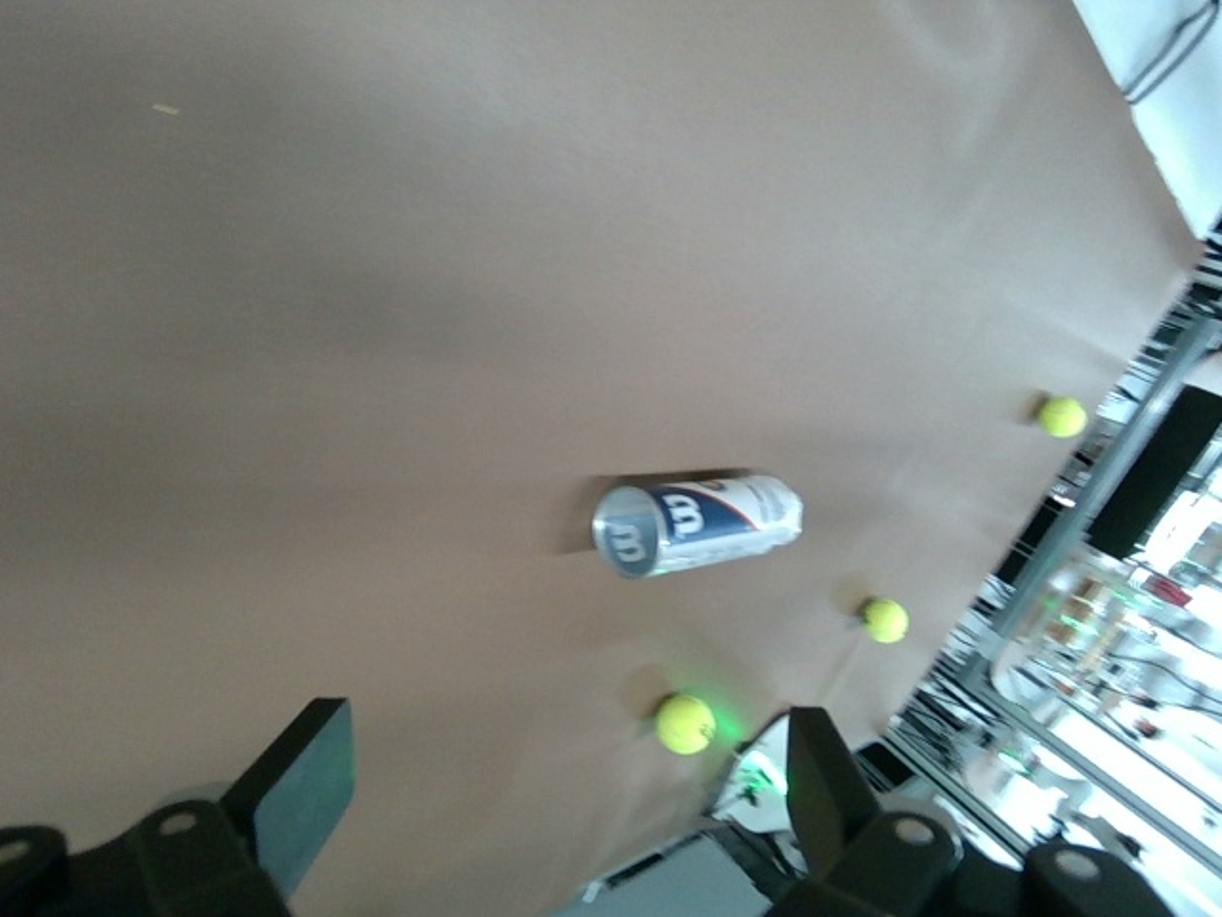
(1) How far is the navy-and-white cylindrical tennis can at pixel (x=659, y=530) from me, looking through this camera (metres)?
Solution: 0.601
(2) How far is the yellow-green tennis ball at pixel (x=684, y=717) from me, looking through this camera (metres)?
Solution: 0.872
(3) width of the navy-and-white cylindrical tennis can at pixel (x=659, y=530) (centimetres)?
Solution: 7.2
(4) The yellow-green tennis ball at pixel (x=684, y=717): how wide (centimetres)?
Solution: 7.1
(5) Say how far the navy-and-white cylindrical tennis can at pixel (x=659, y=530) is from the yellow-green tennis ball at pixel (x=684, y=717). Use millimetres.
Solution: 368
